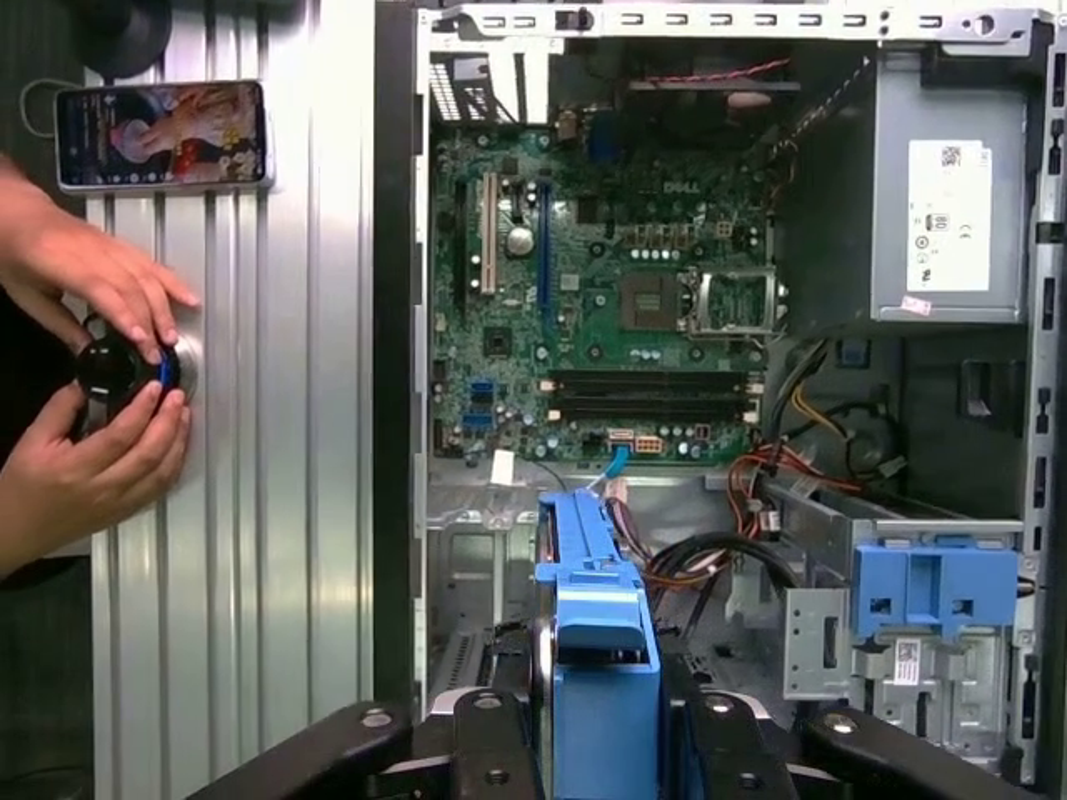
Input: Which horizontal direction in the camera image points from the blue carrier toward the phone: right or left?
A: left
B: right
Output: A
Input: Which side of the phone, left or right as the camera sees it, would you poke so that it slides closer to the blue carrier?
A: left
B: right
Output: A
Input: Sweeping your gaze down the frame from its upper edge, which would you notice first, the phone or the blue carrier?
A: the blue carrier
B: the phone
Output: B
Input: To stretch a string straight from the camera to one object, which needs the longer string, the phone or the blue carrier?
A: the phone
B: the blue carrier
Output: A
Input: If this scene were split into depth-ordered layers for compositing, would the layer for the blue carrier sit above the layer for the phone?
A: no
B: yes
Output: B
